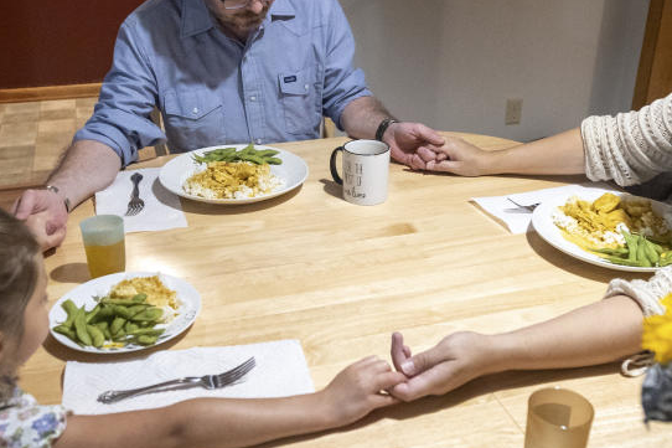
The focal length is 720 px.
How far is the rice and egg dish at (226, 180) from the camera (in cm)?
153.0
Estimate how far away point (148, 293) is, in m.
1.14
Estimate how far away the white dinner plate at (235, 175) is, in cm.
161.0
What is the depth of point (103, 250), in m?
1.22
